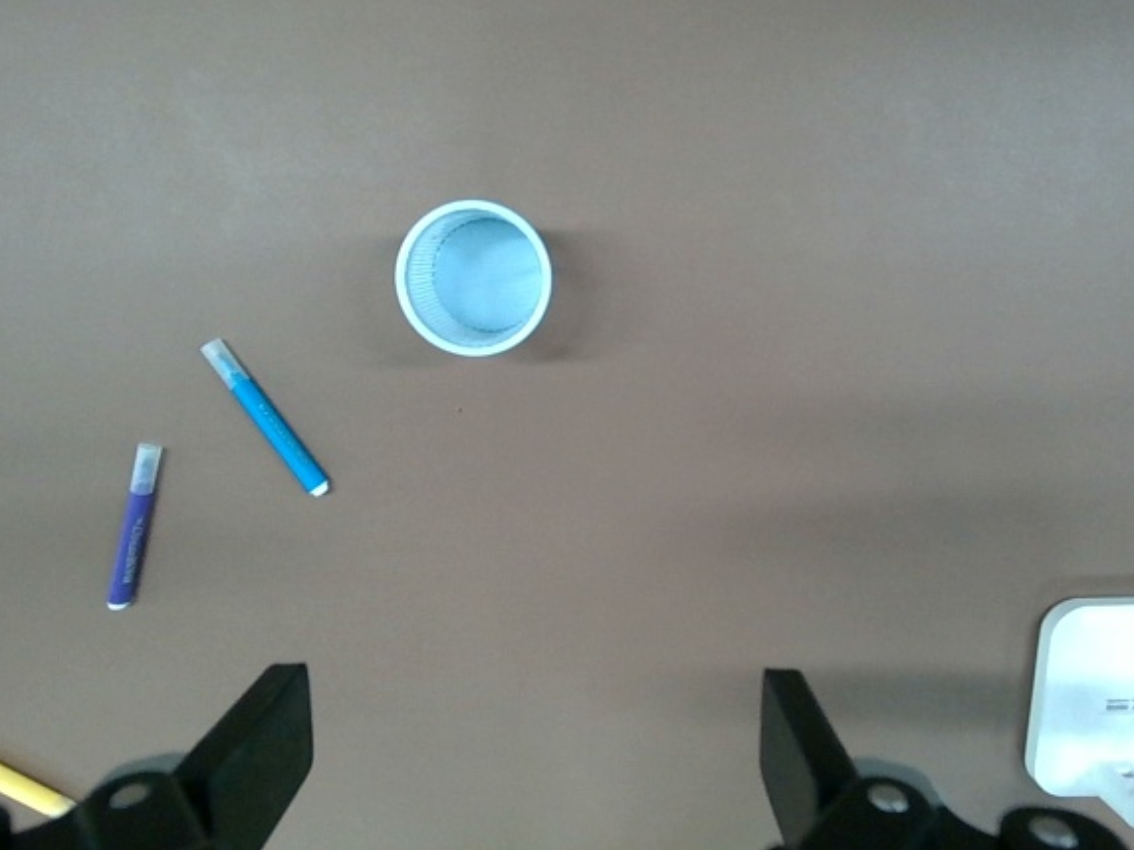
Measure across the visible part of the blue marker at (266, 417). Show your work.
Real size ~ 13.4 cm
Edge pixels: (210, 343), (324, 493)
Size in pixels = sqrt((324 - 210)**2 + (493 - 343)**2) = 188 px
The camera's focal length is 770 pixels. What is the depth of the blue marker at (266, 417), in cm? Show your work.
Distance = focal length * real size / size in pixels = 770 * 13.4 / 188 = 54.9 cm
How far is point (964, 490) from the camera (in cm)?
57.5
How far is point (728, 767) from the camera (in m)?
0.617
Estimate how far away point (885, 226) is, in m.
0.537
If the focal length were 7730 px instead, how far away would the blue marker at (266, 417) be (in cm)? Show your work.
Distance = focal length * real size / size in pixels = 7730 * 13.4 / 188 = 551.0 cm
